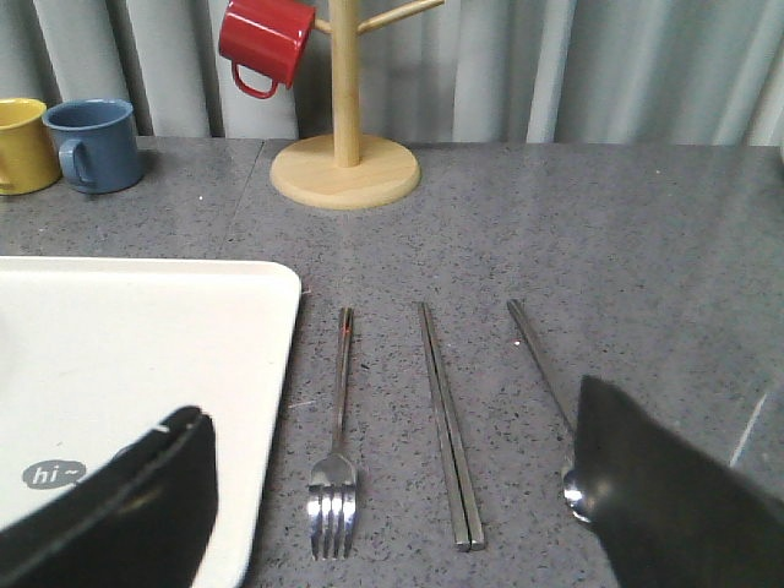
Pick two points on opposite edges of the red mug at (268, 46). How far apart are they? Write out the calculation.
Physical size ≈ 6.9 cm
Edge pixels: (220, 29), (299, 57)
Size in pixels = √((299 - 220)² + (57 - 29)²) = 84 px
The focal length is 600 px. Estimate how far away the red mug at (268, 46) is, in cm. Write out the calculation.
Distance from the camera = focal length × physical size / size in pixels = 600 × 6.9 / 84 = 49.3 cm
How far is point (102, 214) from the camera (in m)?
0.54
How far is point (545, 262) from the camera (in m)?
0.49
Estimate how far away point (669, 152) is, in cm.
67.0
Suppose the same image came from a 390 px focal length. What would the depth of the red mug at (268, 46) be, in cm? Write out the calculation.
Distance from the camera = focal length × physical size / size in pixels = 390 × 6.9 / 84 = 32.0 cm
